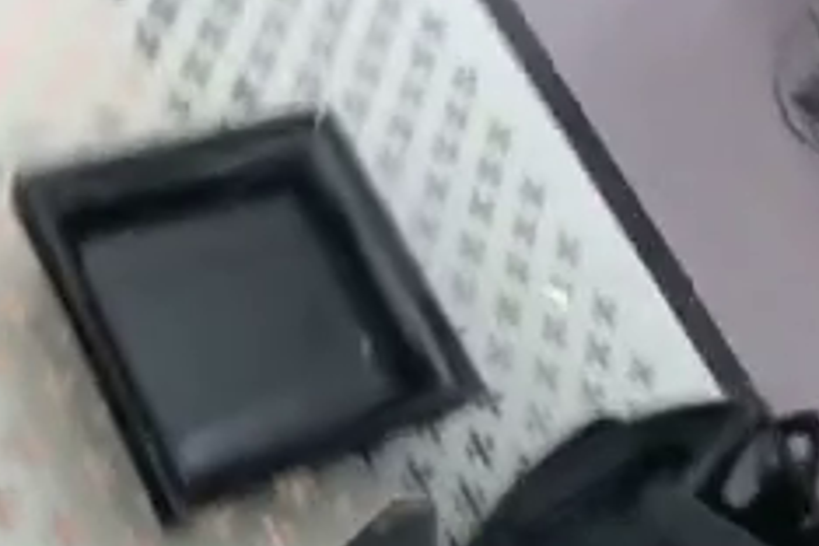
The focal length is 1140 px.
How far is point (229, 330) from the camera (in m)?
0.194
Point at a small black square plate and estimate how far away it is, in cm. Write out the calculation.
Pixel: (267, 341)
Edges: (176, 145), (323, 459)
Span in the image = √((323 − 176)² + (459 − 145)²) = 347 px
Actual span ≈ 6.1 cm
Distance from the camera = focal length × actual span ÷ span in the image = 1140 × 6.1 ÷ 347 = 20.0 cm
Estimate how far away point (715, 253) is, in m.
1.848
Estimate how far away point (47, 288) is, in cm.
19.5
